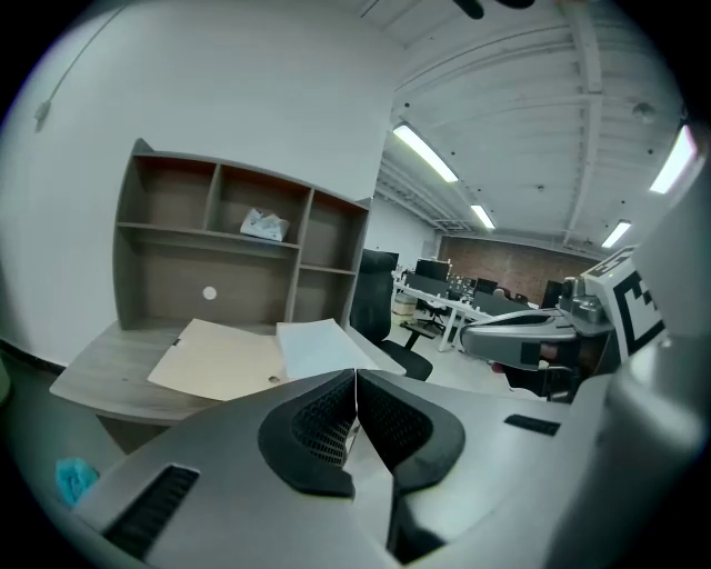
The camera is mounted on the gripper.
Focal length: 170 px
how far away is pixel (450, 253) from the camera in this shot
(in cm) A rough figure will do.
485 cm
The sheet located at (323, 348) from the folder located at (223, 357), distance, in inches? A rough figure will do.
12 in
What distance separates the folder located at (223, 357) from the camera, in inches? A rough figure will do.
14 in
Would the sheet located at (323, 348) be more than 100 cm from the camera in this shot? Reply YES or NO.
NO
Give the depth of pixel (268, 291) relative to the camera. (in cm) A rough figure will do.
66 cm
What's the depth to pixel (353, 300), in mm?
1127 mm
